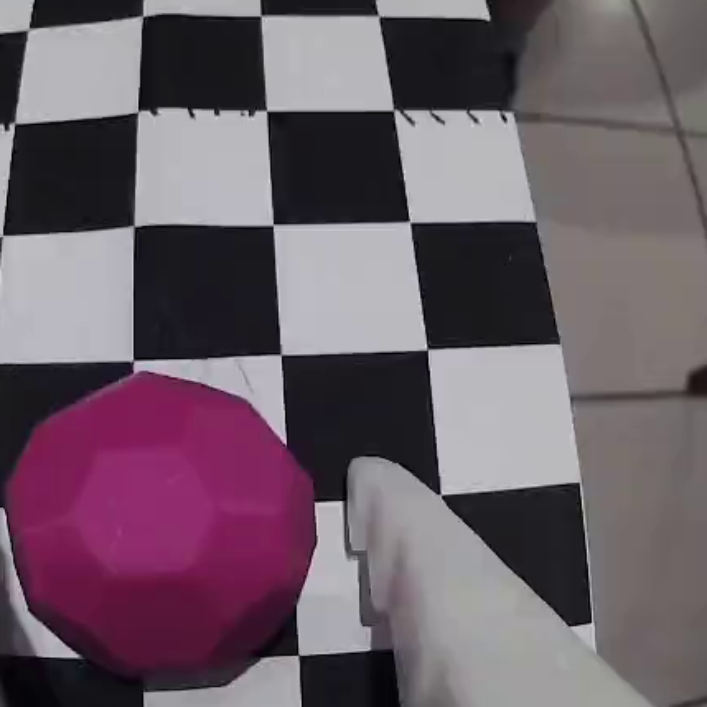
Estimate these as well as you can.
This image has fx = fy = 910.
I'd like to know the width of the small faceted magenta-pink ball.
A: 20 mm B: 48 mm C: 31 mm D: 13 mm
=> C: 31 mm
